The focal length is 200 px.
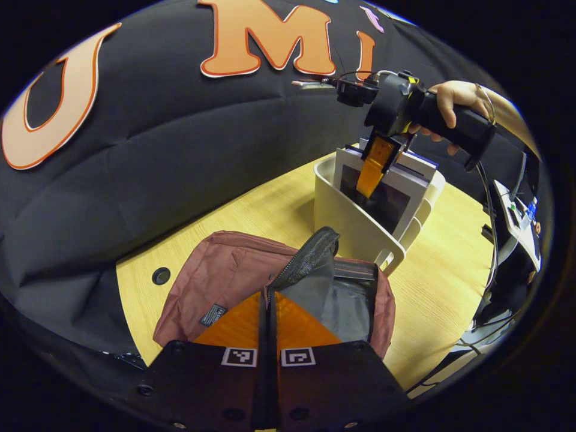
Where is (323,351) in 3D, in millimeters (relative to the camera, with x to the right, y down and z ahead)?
(18, 67, 64)

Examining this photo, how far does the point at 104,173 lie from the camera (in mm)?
206

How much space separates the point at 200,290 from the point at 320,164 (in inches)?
13.79

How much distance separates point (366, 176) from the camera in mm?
257

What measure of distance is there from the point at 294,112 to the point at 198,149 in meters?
0.277

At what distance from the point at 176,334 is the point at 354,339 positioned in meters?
0.283

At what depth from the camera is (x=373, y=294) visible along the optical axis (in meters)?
0.305

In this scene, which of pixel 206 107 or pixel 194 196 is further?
pixel 194 196

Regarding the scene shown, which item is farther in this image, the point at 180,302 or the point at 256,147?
the point at 256,147

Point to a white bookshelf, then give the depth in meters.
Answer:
(352, 231), 0.346 meters

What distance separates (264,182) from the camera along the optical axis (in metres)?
0.582

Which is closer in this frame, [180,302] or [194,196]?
[180,302]

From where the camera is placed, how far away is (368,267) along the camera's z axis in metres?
0.330

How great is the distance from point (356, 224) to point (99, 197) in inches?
18.91

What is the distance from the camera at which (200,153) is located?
0.342 m

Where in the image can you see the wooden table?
(437, 288)

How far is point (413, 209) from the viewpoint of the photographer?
0.810 ft

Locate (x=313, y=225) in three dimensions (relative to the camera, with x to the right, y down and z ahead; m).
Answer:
(0.069, 0.030, 0.508)

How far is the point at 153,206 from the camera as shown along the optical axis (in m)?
0.344

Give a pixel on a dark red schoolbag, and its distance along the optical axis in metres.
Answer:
(226, 276), 0.303 metres
